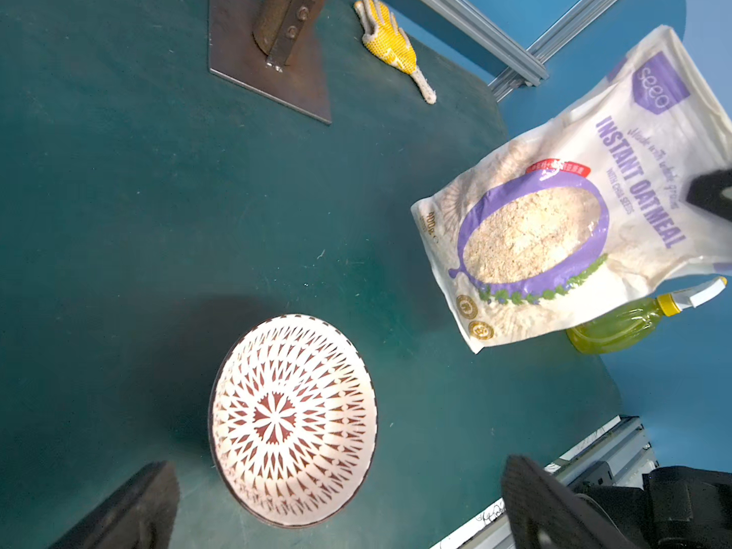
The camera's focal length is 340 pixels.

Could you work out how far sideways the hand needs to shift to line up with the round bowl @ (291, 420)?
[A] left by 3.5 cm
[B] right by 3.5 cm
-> A
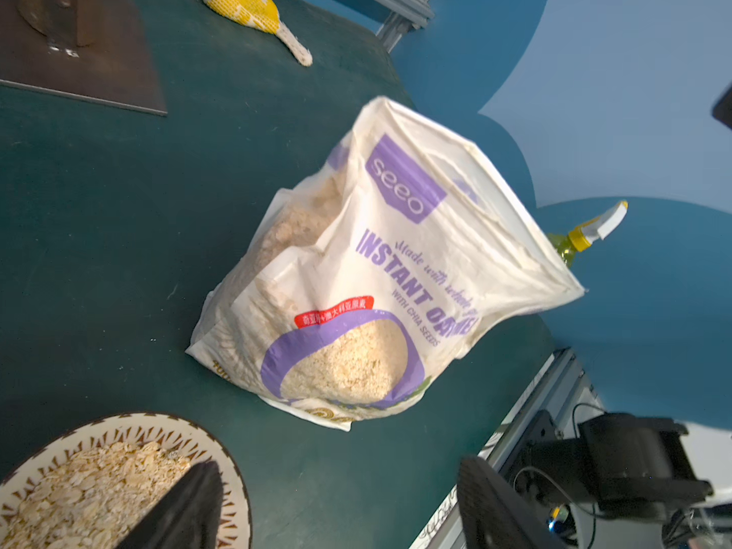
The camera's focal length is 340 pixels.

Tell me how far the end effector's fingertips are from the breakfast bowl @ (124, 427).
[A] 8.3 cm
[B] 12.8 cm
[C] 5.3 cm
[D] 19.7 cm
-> B
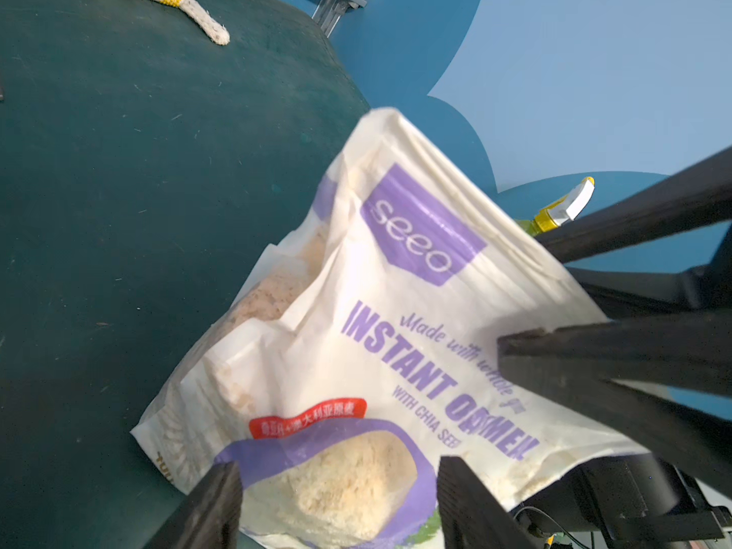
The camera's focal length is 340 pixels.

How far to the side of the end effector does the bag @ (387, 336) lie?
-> right by 1.5 cm
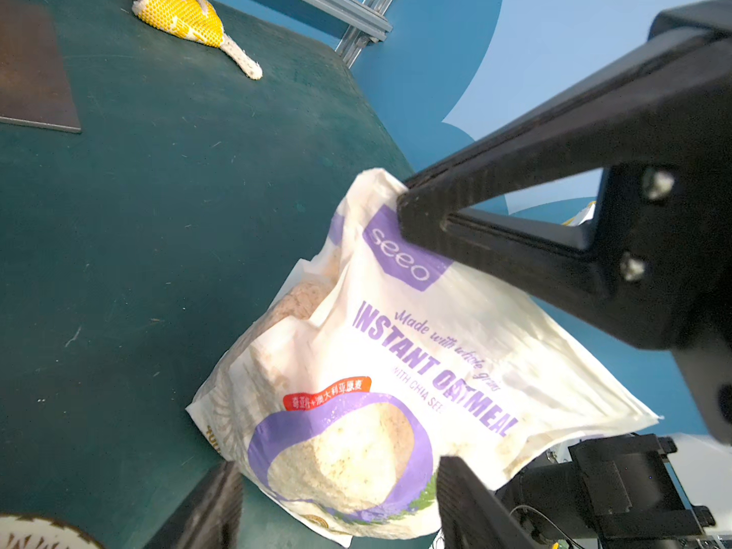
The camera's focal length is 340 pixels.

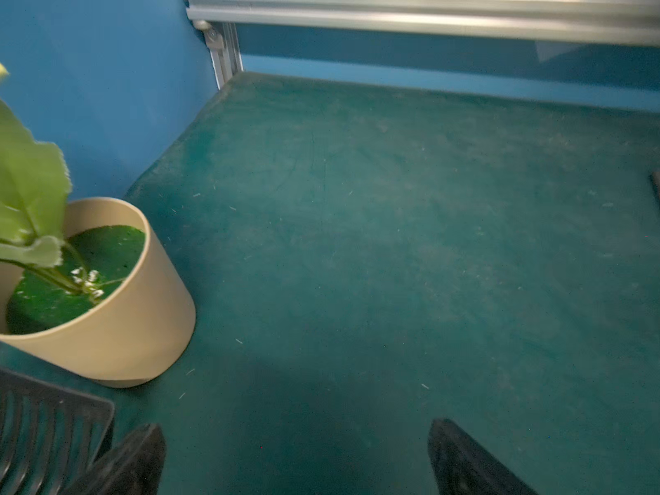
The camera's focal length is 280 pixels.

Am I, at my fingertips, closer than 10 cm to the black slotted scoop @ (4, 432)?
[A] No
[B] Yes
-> A
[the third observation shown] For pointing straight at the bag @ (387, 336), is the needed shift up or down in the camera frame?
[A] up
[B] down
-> A
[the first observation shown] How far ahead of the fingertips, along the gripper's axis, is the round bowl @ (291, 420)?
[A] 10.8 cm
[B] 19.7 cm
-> A
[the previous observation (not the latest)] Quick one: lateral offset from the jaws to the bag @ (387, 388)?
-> right by 1.8 cm
